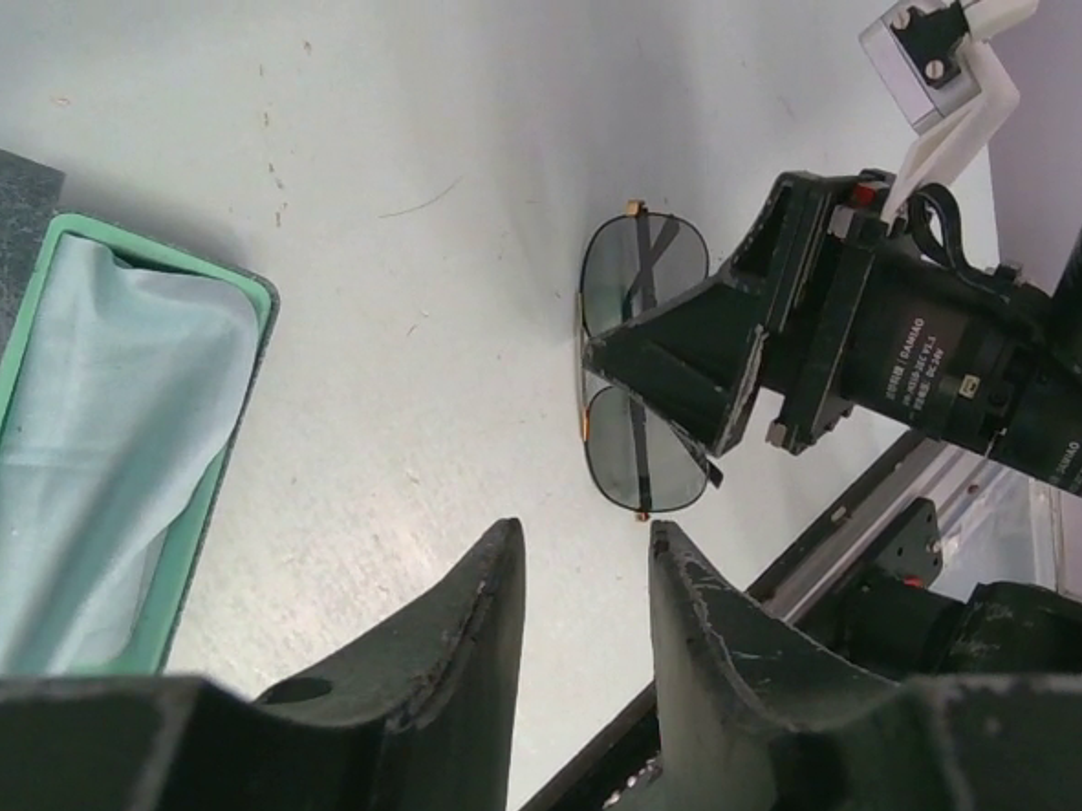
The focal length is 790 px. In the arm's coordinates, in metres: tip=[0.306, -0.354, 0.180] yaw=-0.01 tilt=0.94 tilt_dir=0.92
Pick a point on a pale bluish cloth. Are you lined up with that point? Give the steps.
Pale bluish cloth: at (140, 357)
Where the gripper would land if lowered straight down: (287, 430)
Offset right in the picture: about -0.044 m
Offset up in the picture: about 0.029 m
Picture right, in the arm's axes = (cos(yaw), sin(yaw)) = (cos(-0.01), sin(-0.01)) = (1.000, -0.010)
Picture up, in the arm's axes = (-sin(yaw), cos(yaw)) = (0.010, 1.000)
Move = offset right * picture right + offset up * picture up = -0.044 * (1.000, -0.010) + 0.029 * (0.010, 1.000) = (-0.044, 0.029) m
Target = tip + move = (0.306, -0.354) + (-0.044, 0.029) = (0.262, -0.325) m
Length of the move = sqrt((-0.044)^2 + 0.029^2) = 0.053 m
Lined up (within 0.02 m)? 0.053 >= 0.02, so no
